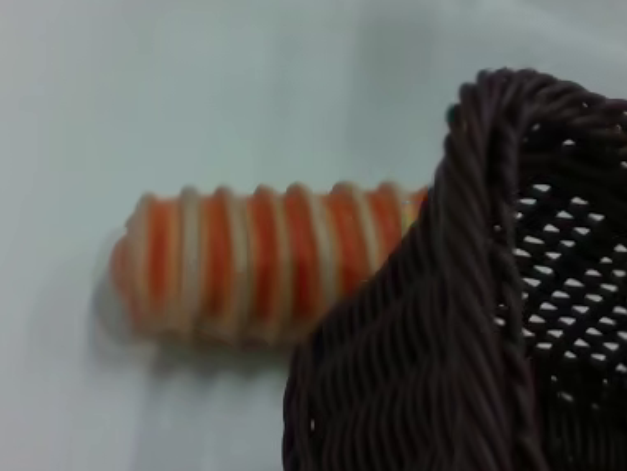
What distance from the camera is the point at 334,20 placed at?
0.481 metres

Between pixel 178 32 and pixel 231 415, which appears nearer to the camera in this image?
pixel 231 415

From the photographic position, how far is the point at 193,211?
34.6cm

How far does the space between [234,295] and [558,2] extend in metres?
0.281

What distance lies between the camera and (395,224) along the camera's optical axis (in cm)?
35.6

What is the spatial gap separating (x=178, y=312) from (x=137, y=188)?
0.245ft

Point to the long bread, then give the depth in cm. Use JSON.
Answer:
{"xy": [259, 262], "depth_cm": 34.0}

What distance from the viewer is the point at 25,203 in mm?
380

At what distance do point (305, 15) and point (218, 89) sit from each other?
6.9 centimetres

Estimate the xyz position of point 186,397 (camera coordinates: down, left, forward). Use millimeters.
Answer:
(57, 45, 352)

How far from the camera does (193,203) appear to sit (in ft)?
1.152

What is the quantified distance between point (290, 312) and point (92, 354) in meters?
0.072

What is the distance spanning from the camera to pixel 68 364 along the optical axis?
0.348 m

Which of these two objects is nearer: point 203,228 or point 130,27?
point 203,228

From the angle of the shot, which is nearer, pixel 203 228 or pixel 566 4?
pixel 203 228

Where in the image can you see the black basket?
(540, 364)

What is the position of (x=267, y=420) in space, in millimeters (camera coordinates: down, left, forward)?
(65, 16, 355)

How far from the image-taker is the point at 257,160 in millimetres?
420

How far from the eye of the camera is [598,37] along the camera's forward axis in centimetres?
52.0
